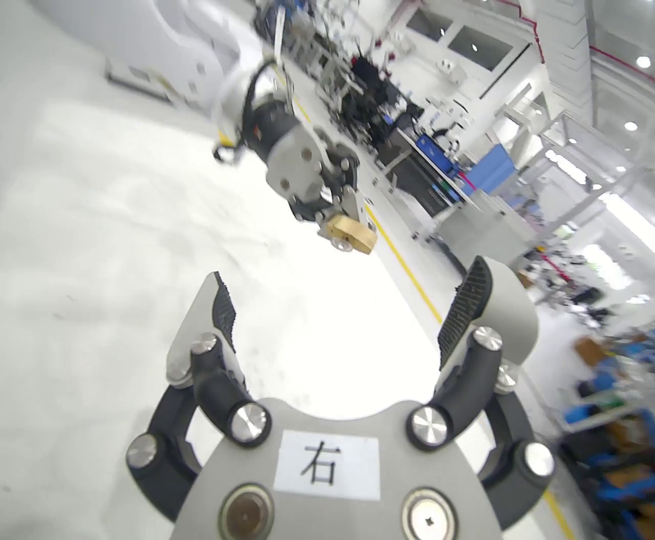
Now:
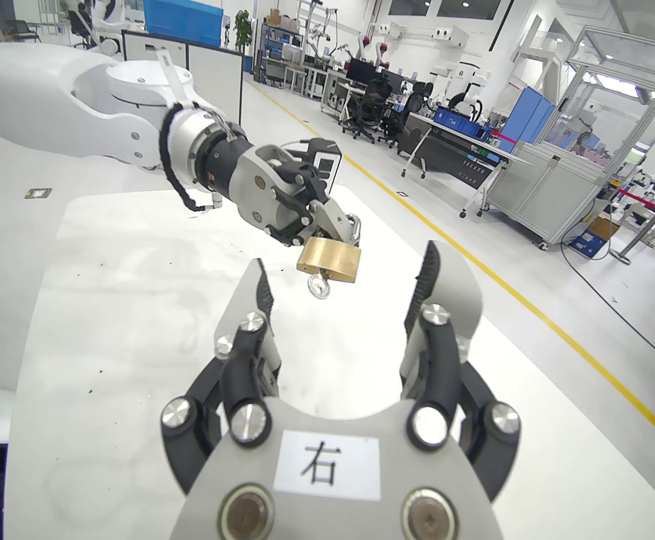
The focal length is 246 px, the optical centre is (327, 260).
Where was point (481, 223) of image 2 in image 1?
[427, 249]
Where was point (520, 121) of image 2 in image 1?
[484, 172]
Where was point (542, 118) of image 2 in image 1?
[502, 175]
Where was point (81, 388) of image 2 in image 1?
[51, 307]
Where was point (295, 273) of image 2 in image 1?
[280, 248]
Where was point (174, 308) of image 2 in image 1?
[160, 249]
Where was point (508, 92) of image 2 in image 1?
[482, 142]
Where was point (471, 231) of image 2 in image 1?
[416, 253]
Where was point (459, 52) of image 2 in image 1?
[454, 89]
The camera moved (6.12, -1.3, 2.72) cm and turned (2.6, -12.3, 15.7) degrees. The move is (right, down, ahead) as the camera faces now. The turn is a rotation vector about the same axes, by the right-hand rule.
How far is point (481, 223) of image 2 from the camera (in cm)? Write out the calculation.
In image 1: (427, 249)
Lens distortion: small
Without the rotation = (427, 249) rotated by (-2.6, 12.3, -15.7) degrees = (488, 222)
Parallax in x = 488 − 481 = 7 px, too small to triangulate
Depth ≈ 265.9 cm
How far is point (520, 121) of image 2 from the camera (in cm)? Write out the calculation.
In image 1: (484, 172)
Lens distortion: too large to triangulate
Depth ≈ 398.6 cm
